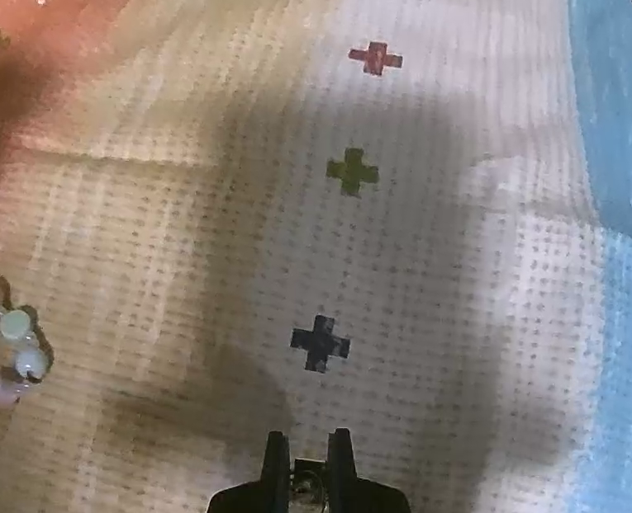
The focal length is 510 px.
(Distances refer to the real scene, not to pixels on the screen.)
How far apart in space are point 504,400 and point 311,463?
57 mm

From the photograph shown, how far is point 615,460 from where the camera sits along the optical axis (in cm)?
12.5

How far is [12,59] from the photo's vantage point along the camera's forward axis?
0.19 metres

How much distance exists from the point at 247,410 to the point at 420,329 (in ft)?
0.18

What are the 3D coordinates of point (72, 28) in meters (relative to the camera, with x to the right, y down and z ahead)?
(-0.108, -0.107, 0.196)

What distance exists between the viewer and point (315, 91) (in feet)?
0.58

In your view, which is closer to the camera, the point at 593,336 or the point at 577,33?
the point at 593,336

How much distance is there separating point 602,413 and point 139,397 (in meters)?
0.14

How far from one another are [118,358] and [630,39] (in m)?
0.26

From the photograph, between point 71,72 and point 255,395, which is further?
point 71,72

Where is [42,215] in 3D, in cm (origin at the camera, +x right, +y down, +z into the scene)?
(-9.4, -1.7, 15.9)

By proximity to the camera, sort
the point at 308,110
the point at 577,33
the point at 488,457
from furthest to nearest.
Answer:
the point at 577,33
the point at 308,110
the point at 488,457

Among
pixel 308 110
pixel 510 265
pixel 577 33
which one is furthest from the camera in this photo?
pixel 577 33

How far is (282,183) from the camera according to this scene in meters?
0.16

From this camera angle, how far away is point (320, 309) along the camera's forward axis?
146mm

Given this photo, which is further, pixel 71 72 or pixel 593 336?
pixel 71 72

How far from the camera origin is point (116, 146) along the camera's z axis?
16.9cm

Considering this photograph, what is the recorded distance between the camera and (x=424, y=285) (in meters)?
0.15

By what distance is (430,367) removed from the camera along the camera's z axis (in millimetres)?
138

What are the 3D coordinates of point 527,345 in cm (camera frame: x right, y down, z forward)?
(6.2, 2.5, 13.7)

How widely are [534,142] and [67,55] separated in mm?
190

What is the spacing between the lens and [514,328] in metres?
0.14

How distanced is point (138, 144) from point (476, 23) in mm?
146
